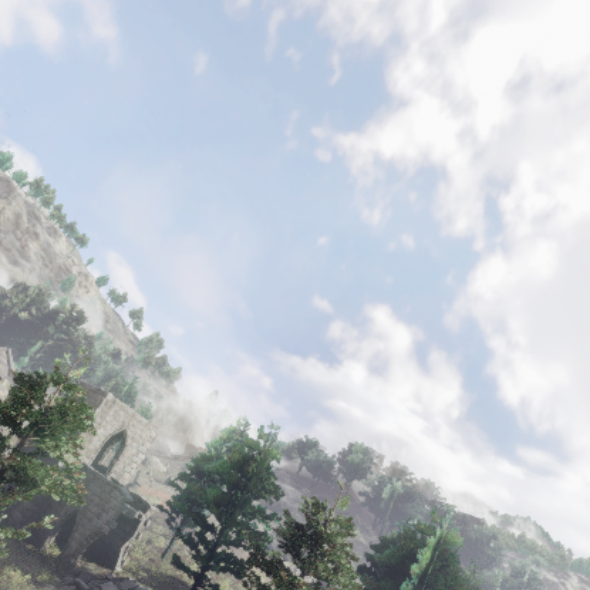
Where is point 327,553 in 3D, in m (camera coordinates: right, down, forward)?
(1.20, 10.18, 17.64)

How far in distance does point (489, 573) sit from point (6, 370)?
7814cm

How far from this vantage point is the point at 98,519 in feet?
82.0

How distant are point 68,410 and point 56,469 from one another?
2994 mm

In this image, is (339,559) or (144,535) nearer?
(339,559)

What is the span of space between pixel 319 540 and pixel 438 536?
31.2ft

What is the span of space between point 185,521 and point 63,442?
63.4 ft

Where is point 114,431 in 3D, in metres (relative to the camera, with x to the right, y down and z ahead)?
(-12.78, 9.71, 30.81)

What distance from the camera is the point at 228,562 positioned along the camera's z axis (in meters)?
24.4

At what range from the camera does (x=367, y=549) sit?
7599 cm

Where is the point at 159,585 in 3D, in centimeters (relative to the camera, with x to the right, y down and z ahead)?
(-868, 1855, 2785)

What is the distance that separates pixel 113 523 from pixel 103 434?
7.14m

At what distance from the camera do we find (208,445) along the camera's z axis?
147ft

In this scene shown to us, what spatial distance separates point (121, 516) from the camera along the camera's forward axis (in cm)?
2845

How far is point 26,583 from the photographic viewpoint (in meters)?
20.3

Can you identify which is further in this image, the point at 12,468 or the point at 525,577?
the point at 525,577

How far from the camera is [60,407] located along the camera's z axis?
17.1 metres

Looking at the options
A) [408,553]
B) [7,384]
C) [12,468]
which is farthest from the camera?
[408,553]

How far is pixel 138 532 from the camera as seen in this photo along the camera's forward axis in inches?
1081

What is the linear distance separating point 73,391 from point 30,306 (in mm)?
52262

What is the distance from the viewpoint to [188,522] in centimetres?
3183

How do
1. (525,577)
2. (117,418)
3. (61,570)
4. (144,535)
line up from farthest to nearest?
1. (525,577)
2. (144,535)
3. (117,418)
4. (61,570)
